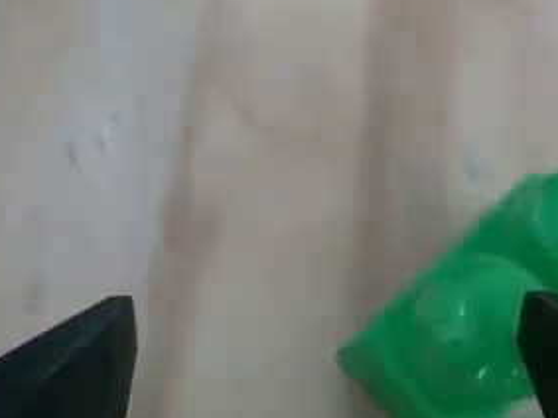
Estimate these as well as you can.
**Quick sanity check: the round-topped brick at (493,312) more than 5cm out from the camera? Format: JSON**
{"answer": true}

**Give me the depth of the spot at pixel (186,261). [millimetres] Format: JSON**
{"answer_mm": 145}

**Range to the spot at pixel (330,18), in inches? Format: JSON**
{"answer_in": 7.3}

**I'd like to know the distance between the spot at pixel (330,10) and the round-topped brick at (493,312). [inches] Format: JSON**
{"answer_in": 4.1}

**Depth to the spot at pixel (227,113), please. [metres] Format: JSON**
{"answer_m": 0.164}

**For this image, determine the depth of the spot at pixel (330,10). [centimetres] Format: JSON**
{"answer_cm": 18.6}

